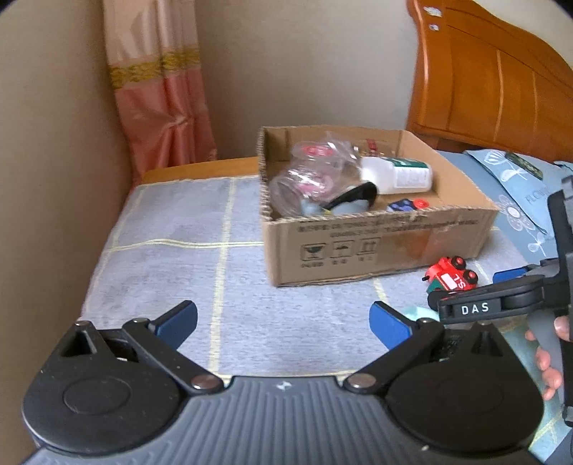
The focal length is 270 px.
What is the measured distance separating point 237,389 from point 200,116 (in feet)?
2.483

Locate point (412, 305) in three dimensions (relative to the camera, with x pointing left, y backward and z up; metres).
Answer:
(-0.122, -0.226, -0.061)

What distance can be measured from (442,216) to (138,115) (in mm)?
660

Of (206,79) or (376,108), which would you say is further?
(376,108)

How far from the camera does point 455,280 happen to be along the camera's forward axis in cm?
20.9

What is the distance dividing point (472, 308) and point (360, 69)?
2.943 feet

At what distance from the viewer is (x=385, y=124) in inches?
35.38

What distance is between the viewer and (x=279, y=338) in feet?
0.673

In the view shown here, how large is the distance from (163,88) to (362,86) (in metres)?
0.664

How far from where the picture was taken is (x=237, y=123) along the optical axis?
0.884 metres

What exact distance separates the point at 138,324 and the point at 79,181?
0.532 meters

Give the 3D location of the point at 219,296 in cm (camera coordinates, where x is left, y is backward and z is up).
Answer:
(5.8, -23.5, -5.1)

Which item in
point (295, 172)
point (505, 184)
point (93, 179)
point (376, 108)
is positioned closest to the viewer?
point (295, 172)

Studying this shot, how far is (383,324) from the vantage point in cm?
11.9

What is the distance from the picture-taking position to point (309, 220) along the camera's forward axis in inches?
7.62

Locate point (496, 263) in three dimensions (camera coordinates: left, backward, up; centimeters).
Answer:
(-27.4, -26.1, -3.0)

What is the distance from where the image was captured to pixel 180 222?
0.306 metres

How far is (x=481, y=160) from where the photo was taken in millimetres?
675

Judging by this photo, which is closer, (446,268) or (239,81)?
(446,268)

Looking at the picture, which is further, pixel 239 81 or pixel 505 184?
pixel 239 81

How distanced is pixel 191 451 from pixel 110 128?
0.715 m

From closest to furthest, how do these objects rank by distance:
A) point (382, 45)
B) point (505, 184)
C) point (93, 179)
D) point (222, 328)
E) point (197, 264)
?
point (222, 328)
point (197, 264)
point (93, 179)
point (505, 184)
point (382, 45)

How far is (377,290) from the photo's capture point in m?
0.240
